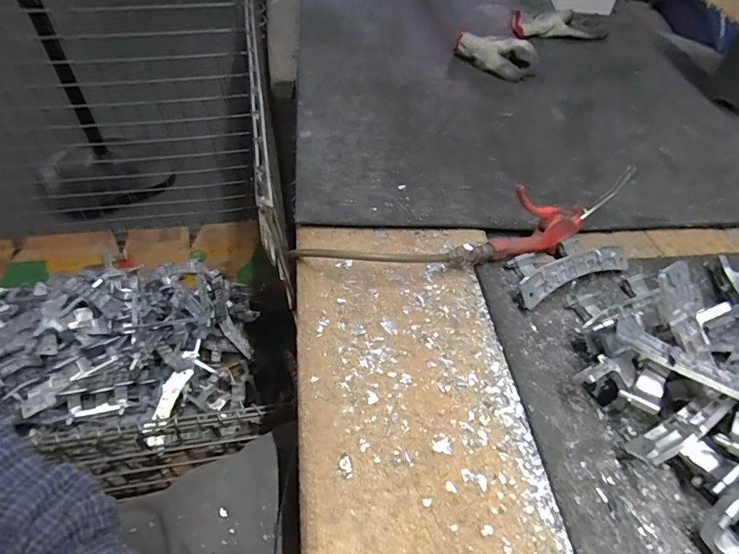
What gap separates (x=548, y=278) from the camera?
1.585 feet

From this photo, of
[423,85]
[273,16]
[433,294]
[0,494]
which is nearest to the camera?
[0,494]

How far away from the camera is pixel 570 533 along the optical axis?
1.125 feet

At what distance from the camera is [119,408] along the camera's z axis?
2.705ft

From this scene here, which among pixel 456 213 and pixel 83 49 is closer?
pixel 456 213

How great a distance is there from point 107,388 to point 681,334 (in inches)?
34.88

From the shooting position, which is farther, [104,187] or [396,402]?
[104,187]

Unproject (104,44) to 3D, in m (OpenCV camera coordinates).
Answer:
(-0.592, -0.520, 1.014)

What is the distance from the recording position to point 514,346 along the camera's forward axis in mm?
448

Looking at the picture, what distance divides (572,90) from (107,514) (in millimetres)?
884

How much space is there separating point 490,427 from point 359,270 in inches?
8.24

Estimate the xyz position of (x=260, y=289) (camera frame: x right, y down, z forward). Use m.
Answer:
(-0.286, 0.033, 1.191)

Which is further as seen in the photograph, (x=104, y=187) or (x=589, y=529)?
(x=104, y=187)

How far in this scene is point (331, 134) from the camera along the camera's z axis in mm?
656

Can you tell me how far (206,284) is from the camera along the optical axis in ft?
3.643

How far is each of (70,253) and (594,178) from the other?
1.412m

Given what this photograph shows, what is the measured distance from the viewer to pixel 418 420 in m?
0.397

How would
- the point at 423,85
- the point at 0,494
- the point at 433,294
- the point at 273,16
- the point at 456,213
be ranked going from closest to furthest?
the point at 0,494 → the point at 433,294 → the point at 456,213 → the point at 423,85 → the point at 273,16

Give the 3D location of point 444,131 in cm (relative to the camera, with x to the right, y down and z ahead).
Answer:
(11.3, -22.1, 69.0)

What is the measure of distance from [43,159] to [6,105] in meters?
0.166

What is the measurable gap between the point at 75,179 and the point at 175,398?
79.5cm

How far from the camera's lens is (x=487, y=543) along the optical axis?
13.30 inches

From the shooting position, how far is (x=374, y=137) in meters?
0.665
